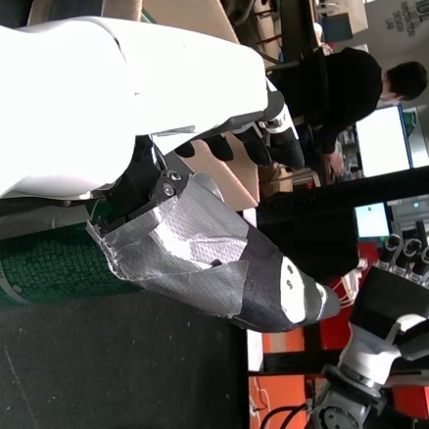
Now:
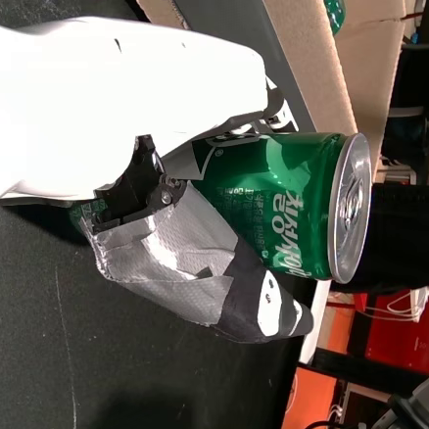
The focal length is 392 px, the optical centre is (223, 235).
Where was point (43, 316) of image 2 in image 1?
[4, 392]
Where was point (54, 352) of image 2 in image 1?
[21, 420]
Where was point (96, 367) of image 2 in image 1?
[62, 424]
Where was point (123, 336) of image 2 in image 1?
[80, 390]
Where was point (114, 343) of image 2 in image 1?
[72, 398]
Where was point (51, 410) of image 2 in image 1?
out of view
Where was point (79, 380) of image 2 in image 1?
out of view
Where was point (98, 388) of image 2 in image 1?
out of view
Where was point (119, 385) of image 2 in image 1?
out of view
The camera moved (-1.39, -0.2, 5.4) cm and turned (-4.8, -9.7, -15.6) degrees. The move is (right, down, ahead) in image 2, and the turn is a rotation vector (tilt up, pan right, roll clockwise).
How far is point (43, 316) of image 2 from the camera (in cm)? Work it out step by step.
Match in image 1: (4, 392)
Lens distortion: small
With the camera's turn undone = (4, 392) rotated by (4.8, 9.7, 15.6) degrees = (62, 296)
Disparity in y = 296 − 316 = -20 px
Pixels from centre = 296 − 235 = 61 px
Depth = (focal length × move down − pixels from centre × move ahead) / disparity = (392 × (-0.2) − 61 × 5.4) / (-20) = (-78.4 − 329.4) / (-20) = -407.8 / (-20) = 20.4 cm
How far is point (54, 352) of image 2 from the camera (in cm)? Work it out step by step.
Match in image 1: (21, 420)
Lens distortion: small
With the camera's turn undone = (21, 420) rotated by (4.8, 9.7, 15.6) degrees = (70, 324)
Disparity in y = 324 − 352 = -28 px
Pixels from centre = 324 − 235 = 89 px
Depth = (focal length × move down − pixels from centre × move ahead) / disparity = (392 × (-0.2) − 89 × 5.4) / (-28) = (-78.4 − 480.6) / (-28) = -559 / (-28) = 20.0 cm
